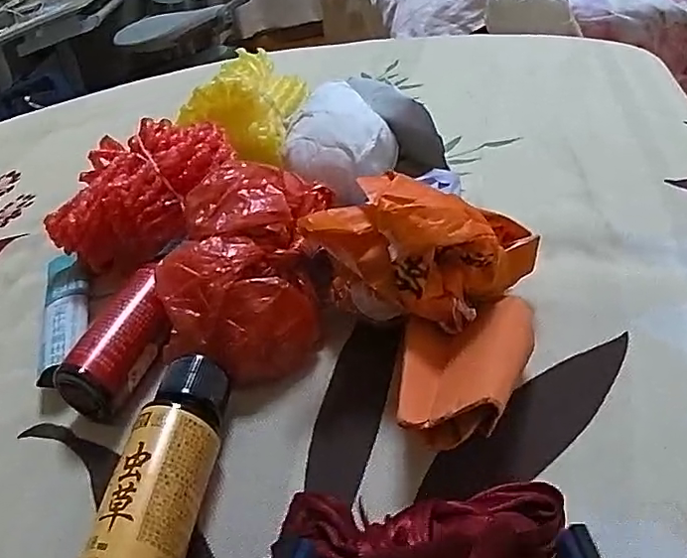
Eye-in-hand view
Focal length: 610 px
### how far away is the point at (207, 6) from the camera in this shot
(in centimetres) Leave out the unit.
243.5

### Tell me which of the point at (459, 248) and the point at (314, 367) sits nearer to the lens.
point at (459, 248)

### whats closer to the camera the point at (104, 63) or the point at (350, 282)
point at (350, 282)

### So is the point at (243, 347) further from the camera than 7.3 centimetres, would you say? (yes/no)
Yes.

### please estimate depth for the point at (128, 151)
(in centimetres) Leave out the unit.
24.1

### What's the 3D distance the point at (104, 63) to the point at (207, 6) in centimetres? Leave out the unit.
62.9

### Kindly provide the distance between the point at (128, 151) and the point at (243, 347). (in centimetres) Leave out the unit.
12.1

